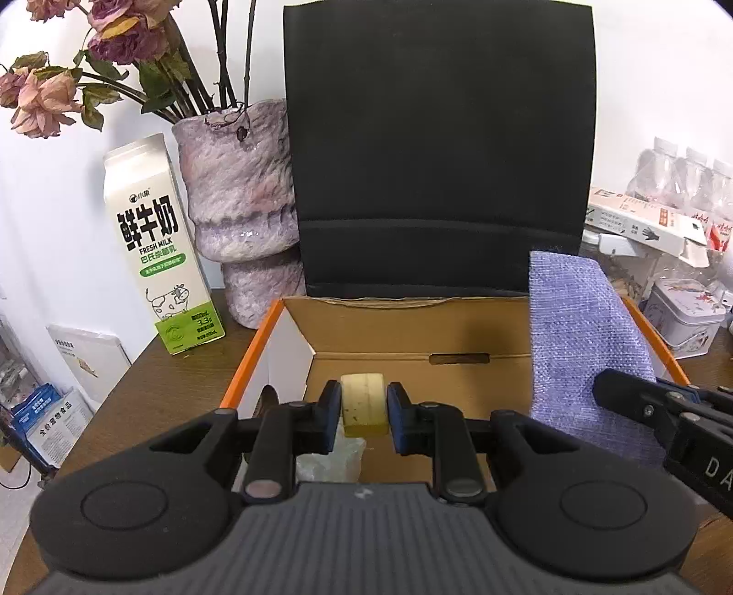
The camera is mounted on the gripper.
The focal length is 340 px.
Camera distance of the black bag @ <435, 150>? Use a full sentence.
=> The distance from the camera to the black bag @ <435, 150> is 24.5 centimeters.
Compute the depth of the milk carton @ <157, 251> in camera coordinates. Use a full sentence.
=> The milk carton @ <157, 251> is at a depth of 29.1 centimeters.
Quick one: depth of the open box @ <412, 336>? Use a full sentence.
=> The estimated depth of the open box @ <412, 336> from the camera is 30.8 centimeters.
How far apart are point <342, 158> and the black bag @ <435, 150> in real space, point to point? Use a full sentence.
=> The real-world distance between point <342, 158> and the black bag @ <435, 150> is approximately 7.5 centimeters.
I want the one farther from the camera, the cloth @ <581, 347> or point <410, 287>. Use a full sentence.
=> For the cloth @ <581, 347> versus point <410, 287>, the deeper object is point <410, 287>.
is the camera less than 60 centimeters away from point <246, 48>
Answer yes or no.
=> Yes
